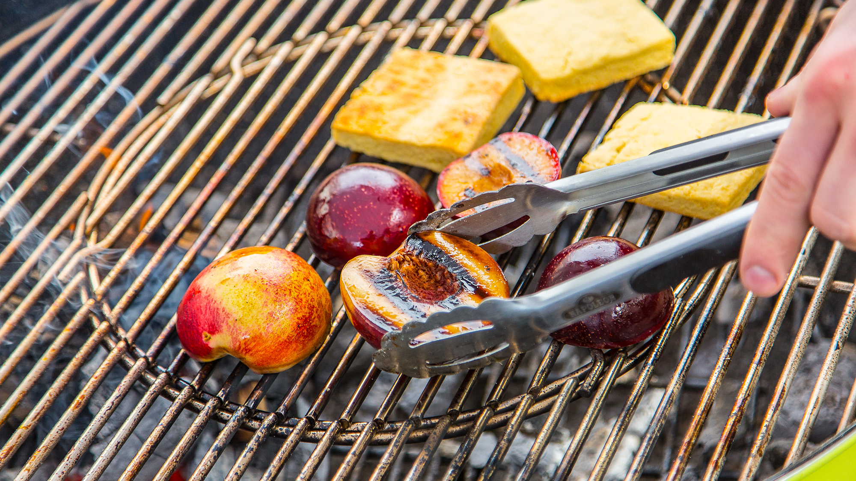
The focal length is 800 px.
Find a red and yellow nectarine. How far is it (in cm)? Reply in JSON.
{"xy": [256, 309], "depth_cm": 32.8}
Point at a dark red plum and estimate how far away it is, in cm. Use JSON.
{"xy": [616, 317], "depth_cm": 31.9}
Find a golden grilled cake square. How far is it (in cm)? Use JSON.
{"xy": [428, 107], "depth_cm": 41.3}
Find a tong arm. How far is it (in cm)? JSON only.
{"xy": [559, 302], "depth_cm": 26.0}
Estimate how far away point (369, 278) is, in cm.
33.1
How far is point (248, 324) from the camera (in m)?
0.33
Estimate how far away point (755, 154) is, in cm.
30.6
